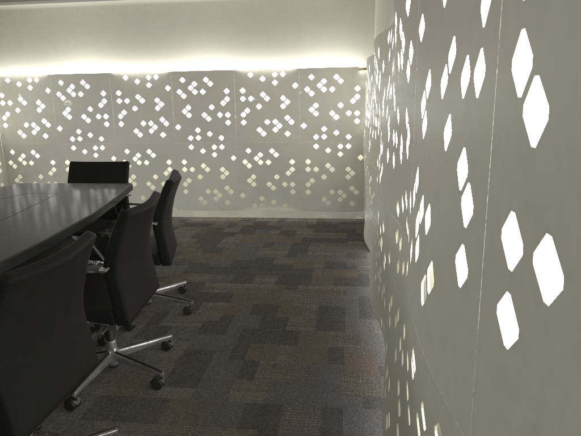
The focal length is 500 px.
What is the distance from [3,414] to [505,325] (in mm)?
1175

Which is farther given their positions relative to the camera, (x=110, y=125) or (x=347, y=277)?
(x=110, y=125)

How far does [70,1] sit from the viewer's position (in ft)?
14.8

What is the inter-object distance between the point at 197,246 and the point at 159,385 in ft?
6.88

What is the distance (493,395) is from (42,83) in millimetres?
5249

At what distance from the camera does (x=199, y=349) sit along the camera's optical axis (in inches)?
92.7

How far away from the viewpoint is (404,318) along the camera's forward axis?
1.25m

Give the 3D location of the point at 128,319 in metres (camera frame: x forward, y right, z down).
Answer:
(1.90, -0.61, 0.38)

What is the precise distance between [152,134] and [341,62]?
6.20 ft

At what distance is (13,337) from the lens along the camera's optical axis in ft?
4.03

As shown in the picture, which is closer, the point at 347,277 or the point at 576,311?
the point at 576,311

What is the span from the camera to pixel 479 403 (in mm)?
518

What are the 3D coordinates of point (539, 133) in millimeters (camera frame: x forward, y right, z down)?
(544, 269, -92)

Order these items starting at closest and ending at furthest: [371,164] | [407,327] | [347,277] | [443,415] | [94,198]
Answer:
[443,415]
[407,327]
[94,198]
[371,164]
[347,277]

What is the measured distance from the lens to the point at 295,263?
141 inches

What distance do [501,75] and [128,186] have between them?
276cm

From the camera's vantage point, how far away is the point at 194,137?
15.7 feet

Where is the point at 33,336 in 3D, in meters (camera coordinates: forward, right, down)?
(1.30, -0.66, 0.31)

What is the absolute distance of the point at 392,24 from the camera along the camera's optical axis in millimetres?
1890

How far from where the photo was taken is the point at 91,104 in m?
4.80

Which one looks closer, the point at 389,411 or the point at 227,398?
the point at 389,411

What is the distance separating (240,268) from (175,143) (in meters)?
1.84

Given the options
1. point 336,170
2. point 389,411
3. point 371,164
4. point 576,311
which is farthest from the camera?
point 336,170
